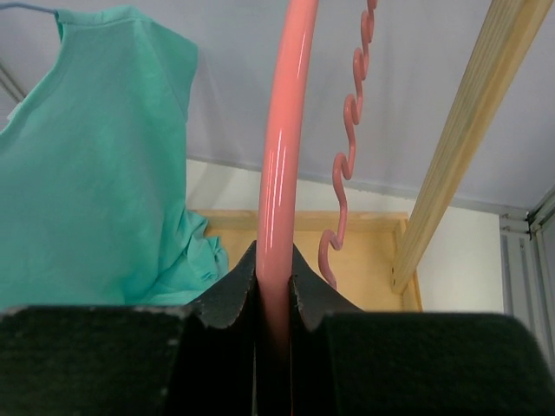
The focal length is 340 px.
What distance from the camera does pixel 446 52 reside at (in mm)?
482

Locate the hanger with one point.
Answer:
(279, 156)

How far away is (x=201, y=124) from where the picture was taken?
737 mm

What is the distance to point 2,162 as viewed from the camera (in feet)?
0.998

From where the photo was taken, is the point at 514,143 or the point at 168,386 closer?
the point at 168,386

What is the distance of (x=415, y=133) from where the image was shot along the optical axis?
0.606m

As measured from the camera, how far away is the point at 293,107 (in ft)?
0.332

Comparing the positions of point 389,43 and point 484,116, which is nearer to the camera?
point 484,116

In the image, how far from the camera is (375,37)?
1.612 ft

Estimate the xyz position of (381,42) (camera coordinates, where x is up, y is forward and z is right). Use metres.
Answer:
(0.242, 0.495, 0.150)

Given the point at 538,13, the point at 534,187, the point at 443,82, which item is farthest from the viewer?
the point at 534,187

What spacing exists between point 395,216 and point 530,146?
246 millimetres

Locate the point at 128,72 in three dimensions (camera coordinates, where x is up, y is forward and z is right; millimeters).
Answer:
(171, 425, -189)

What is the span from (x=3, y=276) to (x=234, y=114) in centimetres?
47.9

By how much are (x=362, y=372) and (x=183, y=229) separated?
2.027ft

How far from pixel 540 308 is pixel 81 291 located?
2.343 feet

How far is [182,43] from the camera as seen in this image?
52.5cm

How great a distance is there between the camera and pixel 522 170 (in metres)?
0.606
